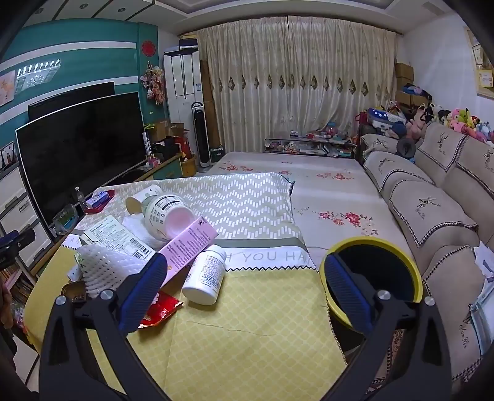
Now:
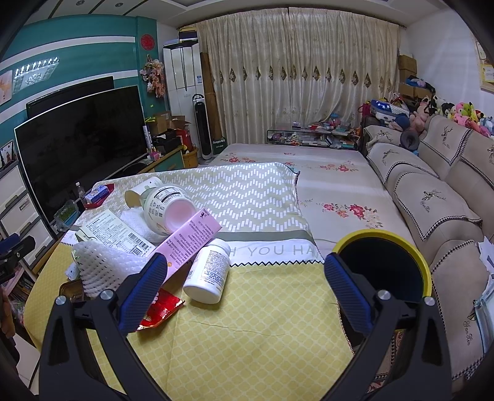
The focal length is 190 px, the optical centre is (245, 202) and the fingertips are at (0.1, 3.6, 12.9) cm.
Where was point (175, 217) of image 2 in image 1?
[175, 224]
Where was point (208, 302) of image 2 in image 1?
[205, 303]
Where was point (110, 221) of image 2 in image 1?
[113, 226]
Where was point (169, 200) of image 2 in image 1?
[170, 208]
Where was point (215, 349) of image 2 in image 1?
[210, 347]
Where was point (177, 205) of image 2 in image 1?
[176, 213]
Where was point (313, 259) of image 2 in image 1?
[304, 265]
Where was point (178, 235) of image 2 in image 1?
[177, 240]
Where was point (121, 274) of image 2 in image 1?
[123, 276]
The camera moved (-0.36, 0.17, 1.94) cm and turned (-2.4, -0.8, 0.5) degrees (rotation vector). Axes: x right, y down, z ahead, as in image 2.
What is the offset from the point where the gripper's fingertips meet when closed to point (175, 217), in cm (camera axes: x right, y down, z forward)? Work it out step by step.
Same point in image 1: (175, 224)
Lens distortion: small
With the camera's turn undone = (175, 224) rotated by (2.4, 0.8, -0.5) degrees = (178, 216)
Parallax in x = 178 − 175 = 3 px, too small to triangulate
Estimated depth ≈ 27.1 cm
Right of the camera ≈ -10.5 cm
Down from the camera ≈ 2.2 cm
From the fingertips = (right, down, depth) − fingertips = (-10.5, 2.2, 27.1) − (0.1, 3.6, 12.9) = (-10.6, -1.4, 14.2) cm
Between the fingers? no
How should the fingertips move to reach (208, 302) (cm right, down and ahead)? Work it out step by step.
Same point in image 1: (205, 303)
Lens distortion: too large to triangulate
Estimated depth ≈ 20.1 cm
Right of the camera ≈ -4.4 cm
Down from the camera ≈ 11.9 cm
From the fingertips = (right, down, depth) − fingertips = (-4.4, 11.9, 20.1) − (0.1, 3.6, 12.9) = (-4.5, 8.3, 7.2) cm
Between the fingers? no
